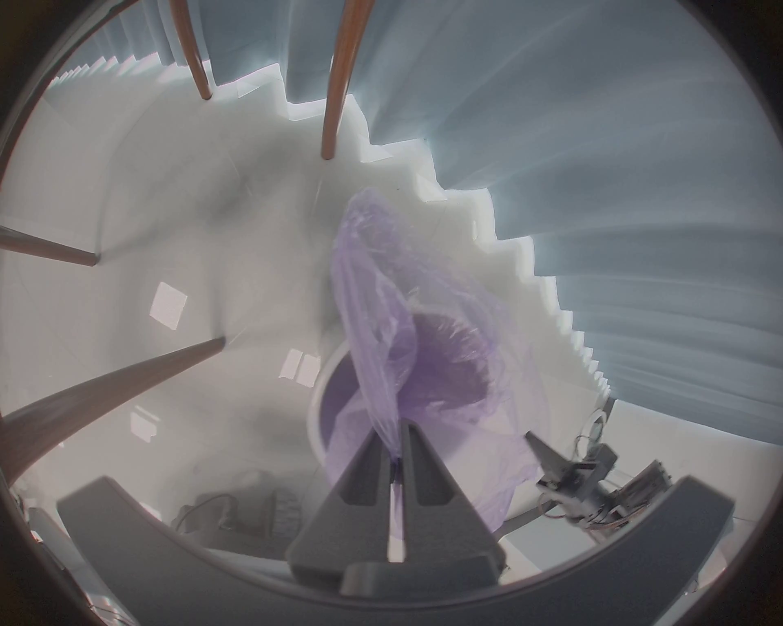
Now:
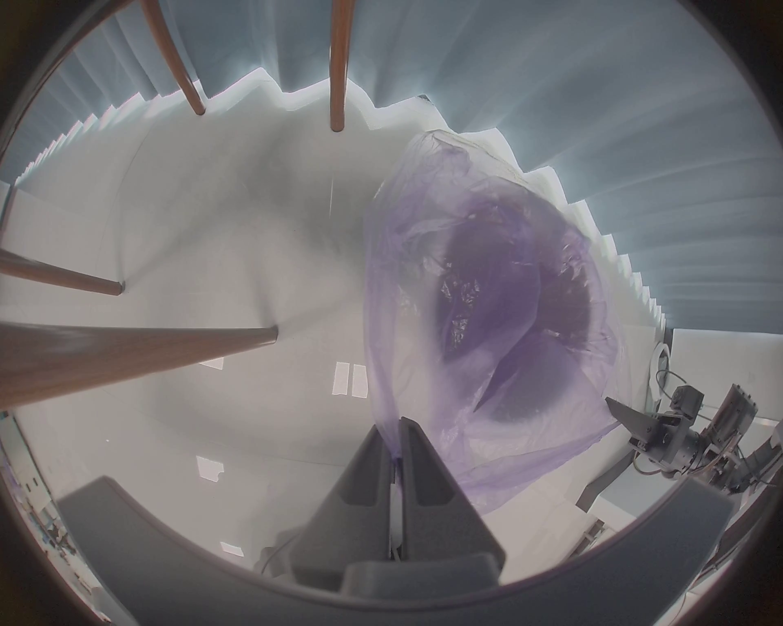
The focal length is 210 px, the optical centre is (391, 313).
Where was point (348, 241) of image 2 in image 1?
[305, 274]
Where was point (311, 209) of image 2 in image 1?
[279, 235]
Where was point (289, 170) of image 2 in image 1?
[270, 188]
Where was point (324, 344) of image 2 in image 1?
[264, 362]
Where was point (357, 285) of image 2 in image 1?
[304, 318]
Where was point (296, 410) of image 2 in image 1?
[230, 411]
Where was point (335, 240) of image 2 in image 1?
[294, 271]
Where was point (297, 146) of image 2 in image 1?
[285, 163]
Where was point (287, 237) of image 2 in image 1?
[251, 257]
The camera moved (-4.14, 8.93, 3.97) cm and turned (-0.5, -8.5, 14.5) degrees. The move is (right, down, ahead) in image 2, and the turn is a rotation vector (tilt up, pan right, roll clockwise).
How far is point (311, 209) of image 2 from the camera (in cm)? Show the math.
Match in image 1: (279, 235)
Lens distortion: too large to triangulate
Depth by eye ≈ 34.4 cm
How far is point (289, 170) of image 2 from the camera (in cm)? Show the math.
Match in image 1: (270, 188)
Lens distortion: too large to triangulate
Depth by eye ≈ 33.0 cm
